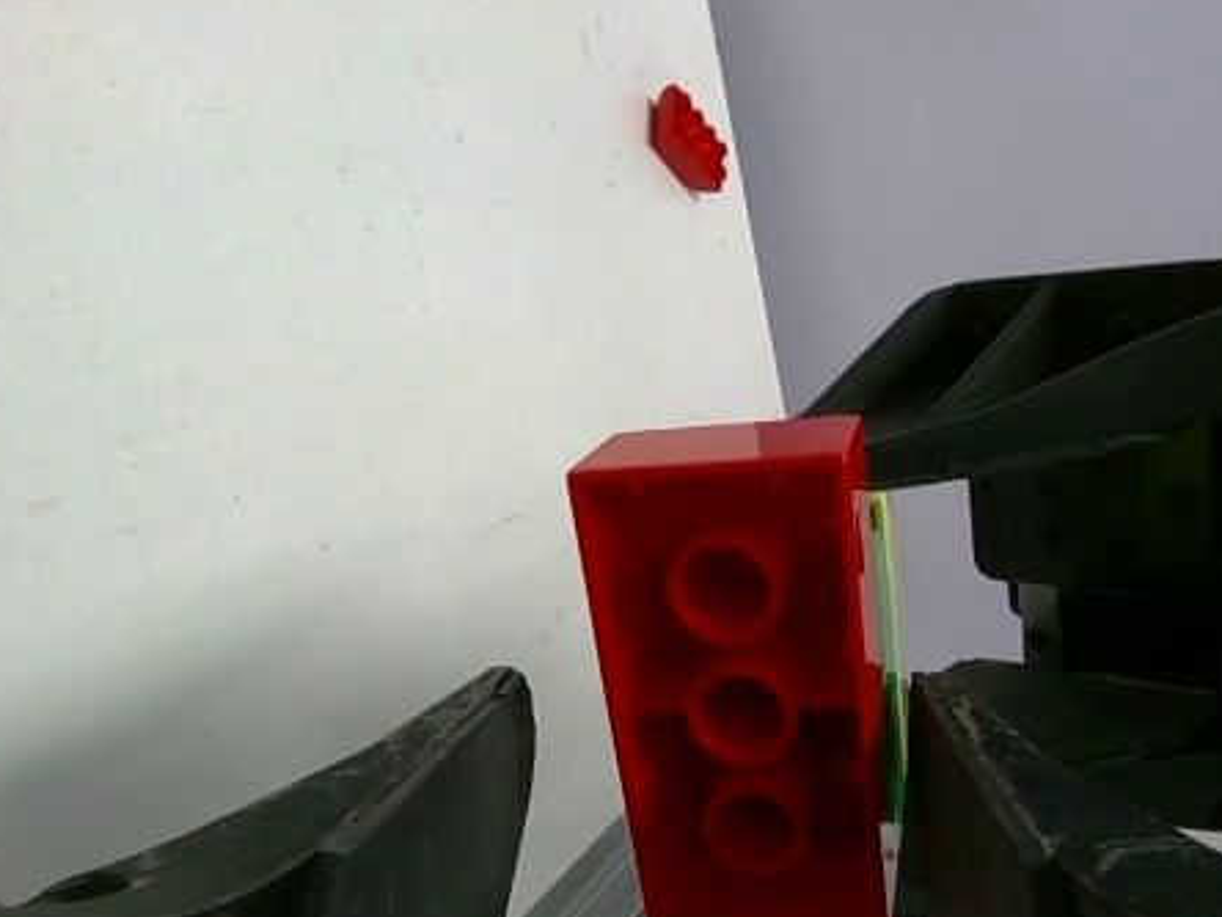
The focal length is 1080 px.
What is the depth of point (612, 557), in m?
0.13
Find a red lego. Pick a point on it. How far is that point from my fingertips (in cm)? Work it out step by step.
Where the fingertips would meet: at (716, 694), depth ≈ 14.9 cm
Red lego: at (681, 133), depth ≈ 61.5 cm
Forward = object depth - fingertip depth = 61.5 - 14.9 = 46.6 cm
Right of the fingertips ≈ -3.7 cm
Down from the fingertips ≈ -26.7 cm
Straight-line distance = √(forward² + right² + down²) = √(46.6² + (-3.7)² + (-26.7)²) = 53.8 cm
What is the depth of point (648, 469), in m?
0.12
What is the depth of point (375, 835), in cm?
9.0
